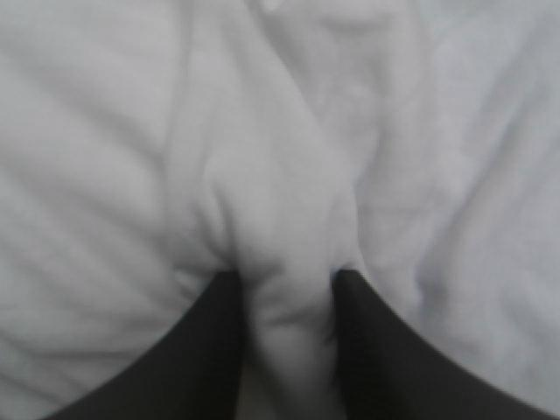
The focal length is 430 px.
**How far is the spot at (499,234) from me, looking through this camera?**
Approximately 121 mm.

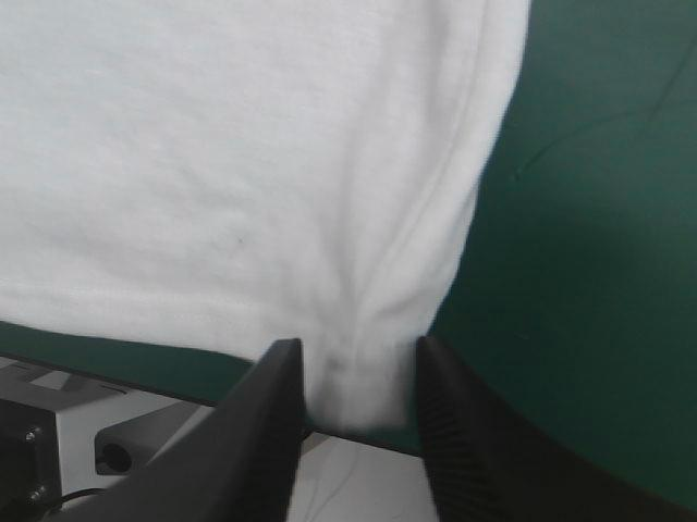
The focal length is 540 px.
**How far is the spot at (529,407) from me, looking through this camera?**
Approximately 167 mm.

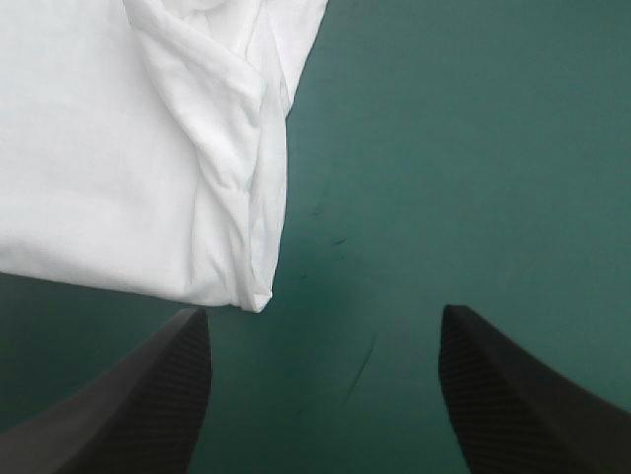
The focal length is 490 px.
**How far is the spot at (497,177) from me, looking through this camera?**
Approximately 315 mm.

